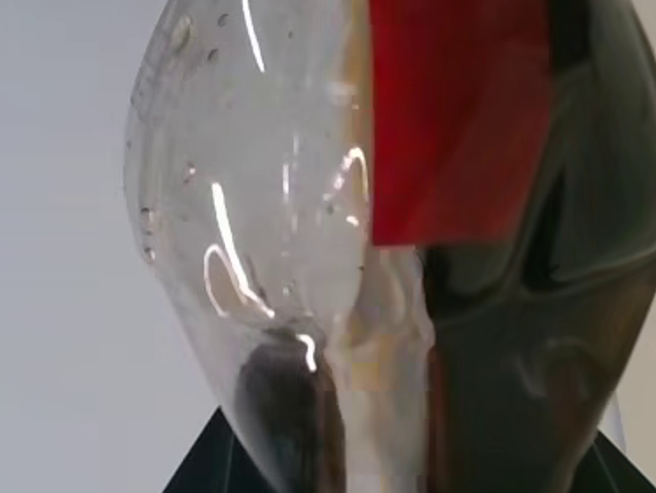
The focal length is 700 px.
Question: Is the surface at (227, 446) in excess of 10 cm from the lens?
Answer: Nope

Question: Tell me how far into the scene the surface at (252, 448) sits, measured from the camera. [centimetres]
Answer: About 6.9 cm

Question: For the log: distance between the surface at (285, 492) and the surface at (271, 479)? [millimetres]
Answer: About 2 mm

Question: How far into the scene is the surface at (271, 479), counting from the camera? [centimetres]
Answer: About 6.7 cm

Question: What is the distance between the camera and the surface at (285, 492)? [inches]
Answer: About 2.6 in

